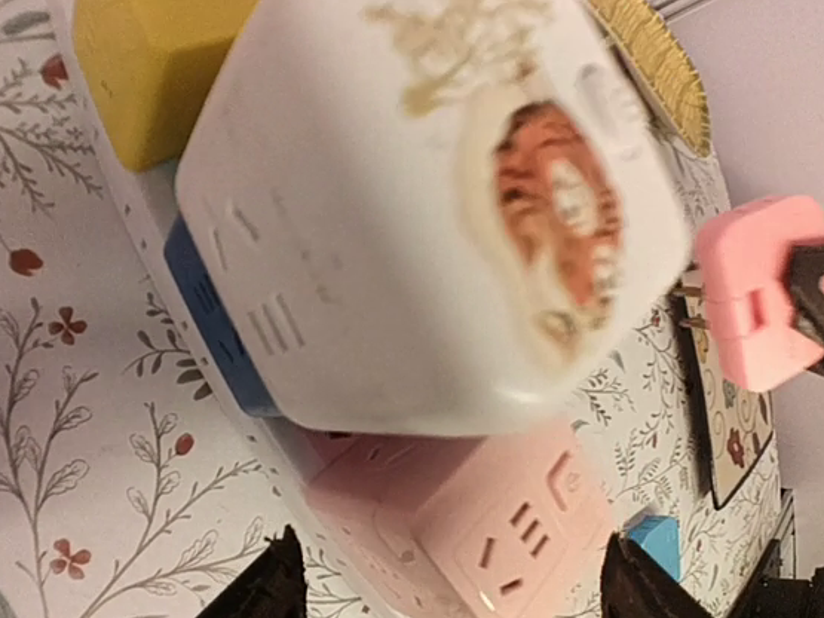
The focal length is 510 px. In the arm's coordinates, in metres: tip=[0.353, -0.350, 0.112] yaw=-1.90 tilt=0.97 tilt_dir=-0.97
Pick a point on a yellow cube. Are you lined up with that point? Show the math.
Yellow cube: pixel (158, 24)
Going straight down, the gripper lands at: (406, 554)
Offset right in the image ≈ -0.074 m
Offset up in the image ≈ 0.104 m
Image right, in the arm's axes = (cos(yaw), sin(yaw)) = (cos(-1.90), sin(-1.90)) = (-0.323, -0.946)
Image up, in the arm's axes = (-sin(yaw), cos(yaw)) = (0.946, -0.323)
Move = offset right · image right + offset up · image up = -0.074 · (-0.323, -0.946) + 0.104 · (0.946, -0.323) = (0.122, 0.036) m
Goal = tip + move = (0.353, -0.350) + (0.122, 0.036) = (0.475, -0.314) m
Distance to move = √(0.122² + 0.036²) = 0.127 m
Lined up (within 0.02 m)? 0.127 ≥ 0.02, so no
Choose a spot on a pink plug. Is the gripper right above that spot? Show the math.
Pink plug: pixel (743, 247)
Going straight down, the gripper lands at: (406, 554)
Offset right in the image ≈ 0.102 m
Offset up in the image ≈ 0.087 m
Image right, in the arm's axes = (cos(yaw), sin(yaw)) = (cos(-1.90), sin(-1.90)) = (-0.323, -0.946)
Image up, in the arm's axes = (-sin(yaw), cos(yaw)) = (0.946, -0.323)
Move = offset right · image right + offset up · image up = 0.102 · (-0.323, -0.946) + 0.087 · (0.946, -0.323) = (0.049, -0.125) m
Goal = tip + move = (0.353, -0.350) + (0.049, -0.125) = (0.402, -0.475) m
Distance to move = √(0.049² + (-0.125)²) = 0.134 m
Lined up (within 0.02 m)? 0.134 ≥ 0.02, so no
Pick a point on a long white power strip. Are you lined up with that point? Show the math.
Long white power strip: pixel (146, 202)
Going straight down, the gripper lands at: (406, 554)
Offset right in the image ≈ -0.061 m
Offset up in the image ≈ 0.090 m
Image right, in the arm's axes = (cos(yaw), sin(yaw)) = (cos(-1.90), sin(-1.90)) = (-0.323, -0.946)
Image up, in the arm's axes = (-sin(yaw), cos(yaw)) = (0.946, -0.323)
Move = offset right · image right + offset up · image up = -0.061 · (-0.323, -0.946) + 0.090 · (0.946, -0.323) = (0.105, 0.029) m
Goal = tip + move = (0.353, -0.350) + (0.105, 0.029) = (0.458, -0.321) m
Distance to move = √(0.105² + 0.029²) = 0.109 m
Lined up (within 0.02 m)? 0.109 ≥ 0.02, so no
